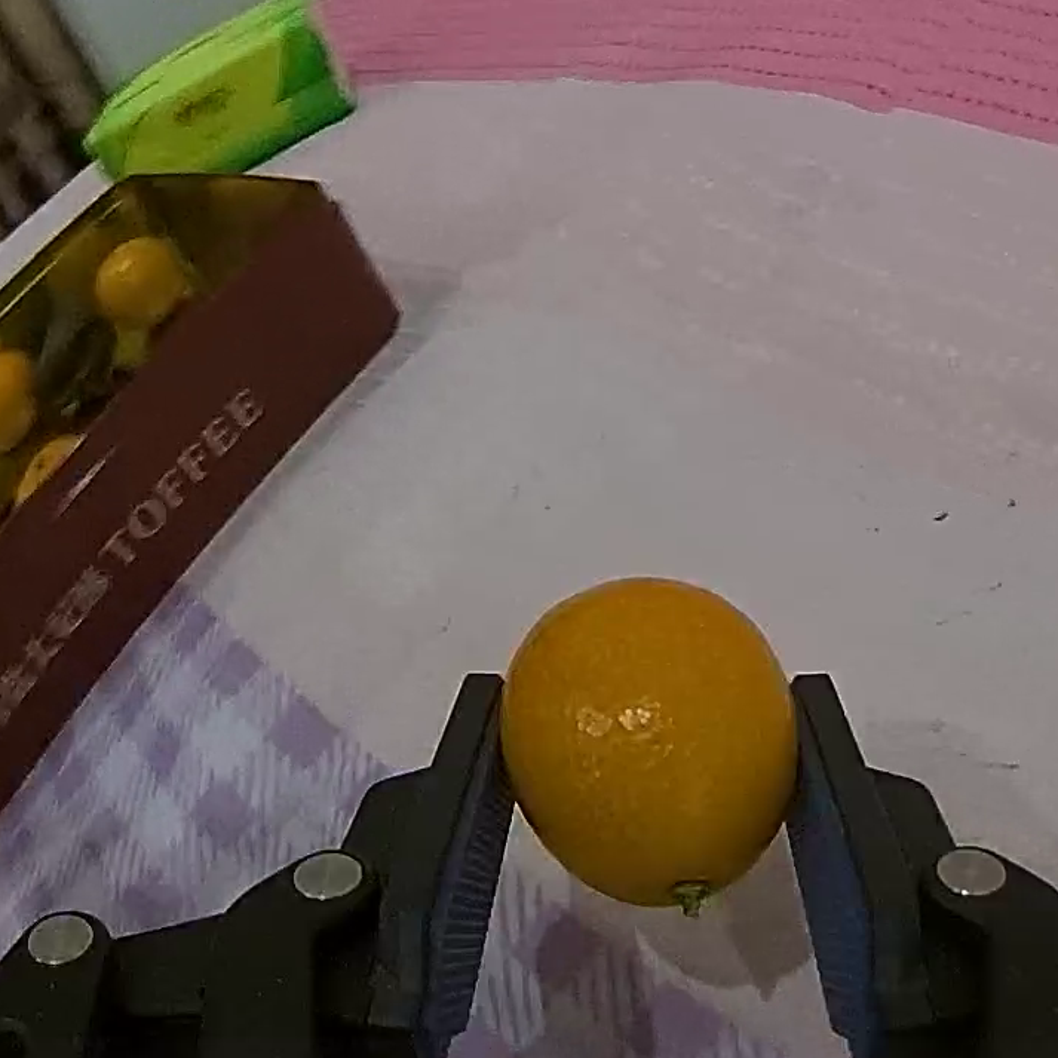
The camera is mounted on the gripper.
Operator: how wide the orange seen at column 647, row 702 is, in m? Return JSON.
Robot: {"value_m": 0.035}
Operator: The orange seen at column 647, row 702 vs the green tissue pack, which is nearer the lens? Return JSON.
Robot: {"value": "orange"}
